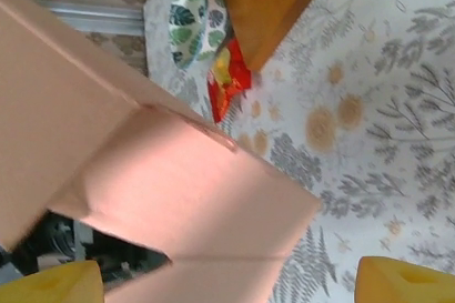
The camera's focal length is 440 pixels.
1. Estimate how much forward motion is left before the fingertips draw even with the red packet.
40.3 centimetres.
